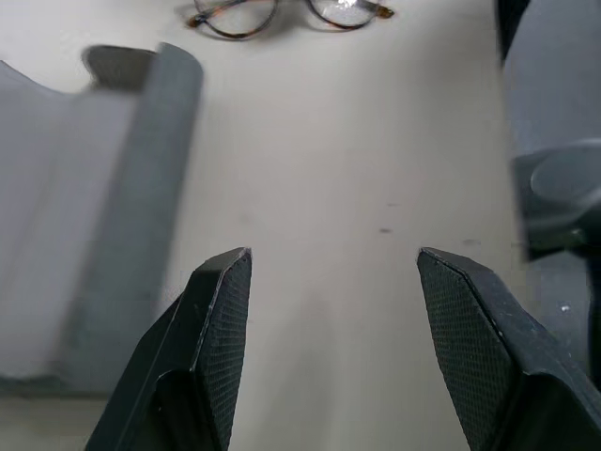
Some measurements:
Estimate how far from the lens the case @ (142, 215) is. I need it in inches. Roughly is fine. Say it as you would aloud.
Five inches.

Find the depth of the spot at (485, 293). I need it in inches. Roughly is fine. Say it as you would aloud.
Three inches.

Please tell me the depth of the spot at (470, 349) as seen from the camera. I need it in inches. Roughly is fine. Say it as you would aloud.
Three inches.

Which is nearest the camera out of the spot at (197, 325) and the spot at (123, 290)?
The spot at (197, 325).

